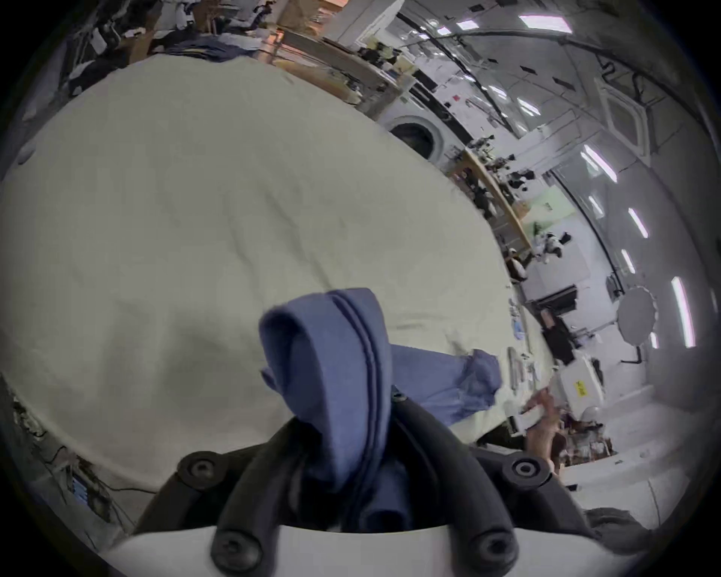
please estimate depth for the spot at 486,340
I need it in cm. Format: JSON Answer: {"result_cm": 54}
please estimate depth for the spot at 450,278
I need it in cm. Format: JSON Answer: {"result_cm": 51}
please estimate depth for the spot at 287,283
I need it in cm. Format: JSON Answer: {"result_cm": 24}
